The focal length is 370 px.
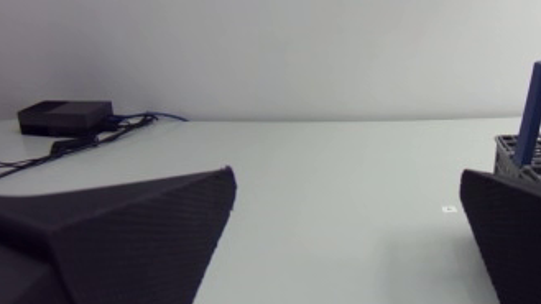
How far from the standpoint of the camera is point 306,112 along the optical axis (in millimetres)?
811

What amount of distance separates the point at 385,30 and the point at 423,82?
0.143m

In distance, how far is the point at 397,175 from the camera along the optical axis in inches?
21.00

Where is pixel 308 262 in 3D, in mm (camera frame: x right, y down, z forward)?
(35, 114, 371)

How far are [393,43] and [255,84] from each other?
311 mm

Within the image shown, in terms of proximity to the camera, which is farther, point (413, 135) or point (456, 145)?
point (413, 135)

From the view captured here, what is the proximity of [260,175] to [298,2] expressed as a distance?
37.6 centimetres

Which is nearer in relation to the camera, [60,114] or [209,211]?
[209,211]

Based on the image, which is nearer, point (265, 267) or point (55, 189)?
point (265, 267)

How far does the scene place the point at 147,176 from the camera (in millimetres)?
583

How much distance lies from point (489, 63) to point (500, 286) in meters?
0.781

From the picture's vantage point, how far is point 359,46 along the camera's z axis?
2.409ft

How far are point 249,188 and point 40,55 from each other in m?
0.766

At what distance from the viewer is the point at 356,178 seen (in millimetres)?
538

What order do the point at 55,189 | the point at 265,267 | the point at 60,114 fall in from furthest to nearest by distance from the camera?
the point at 60,114
the point at 55,189
the point at 265,267

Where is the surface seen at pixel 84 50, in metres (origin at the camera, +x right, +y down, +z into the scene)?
(-0.484, -0.230, 0.843)

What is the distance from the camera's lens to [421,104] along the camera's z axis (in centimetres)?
76.0

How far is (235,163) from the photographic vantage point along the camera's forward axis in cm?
61.7

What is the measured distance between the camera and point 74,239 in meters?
0.053

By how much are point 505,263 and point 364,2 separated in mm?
716

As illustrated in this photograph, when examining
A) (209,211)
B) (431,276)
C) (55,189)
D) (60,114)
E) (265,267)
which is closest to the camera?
(209,211)

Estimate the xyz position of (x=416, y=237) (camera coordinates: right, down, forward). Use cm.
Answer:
(15.6, 9.9, 38.3)

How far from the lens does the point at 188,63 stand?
81.1 cm
